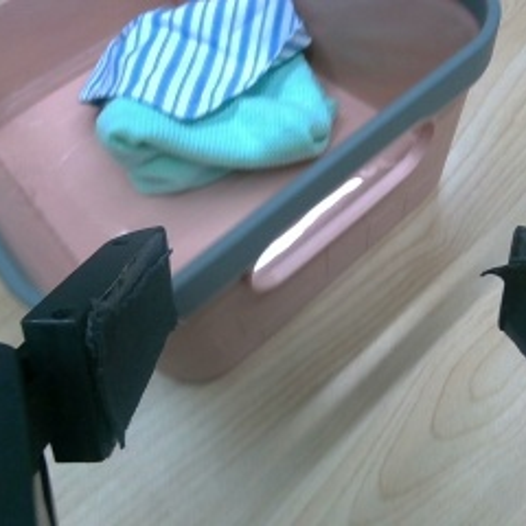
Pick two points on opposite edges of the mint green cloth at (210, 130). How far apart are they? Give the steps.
Real size ≈ 11.2 cm
Edges: (111, 154), (333, 102)
Apparent size = √((333 - 111)² + (154 - 102)²) = 228 px
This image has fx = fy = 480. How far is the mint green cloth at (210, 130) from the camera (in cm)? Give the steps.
Distance from the camera = focal length · real size / apparent size = 480 · 11.2 / 228 = 23.6 cm
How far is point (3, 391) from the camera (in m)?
0.063
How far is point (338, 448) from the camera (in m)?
0.184
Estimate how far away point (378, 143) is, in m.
0.148
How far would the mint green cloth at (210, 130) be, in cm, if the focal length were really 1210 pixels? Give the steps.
Distance from the camera = focal length · real size / apparent size = 1210 · 11.2 / 228 = 59.4 cm
